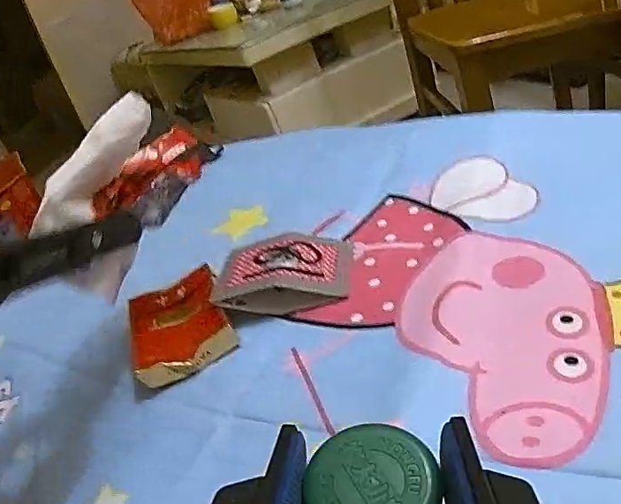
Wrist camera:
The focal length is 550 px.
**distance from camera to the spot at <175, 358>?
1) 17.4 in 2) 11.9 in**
2) 11.9 in

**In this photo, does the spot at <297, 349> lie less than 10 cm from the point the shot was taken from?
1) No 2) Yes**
1) No

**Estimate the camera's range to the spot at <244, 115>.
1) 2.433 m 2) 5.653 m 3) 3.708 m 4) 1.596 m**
4) 1.596 m

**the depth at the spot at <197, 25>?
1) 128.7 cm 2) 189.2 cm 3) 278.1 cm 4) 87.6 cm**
2) 189.2 cm

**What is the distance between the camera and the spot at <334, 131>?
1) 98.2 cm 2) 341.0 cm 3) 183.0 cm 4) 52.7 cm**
4) 52.7 cm

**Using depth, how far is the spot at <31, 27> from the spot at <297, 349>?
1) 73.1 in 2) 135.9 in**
2) 135.9 in

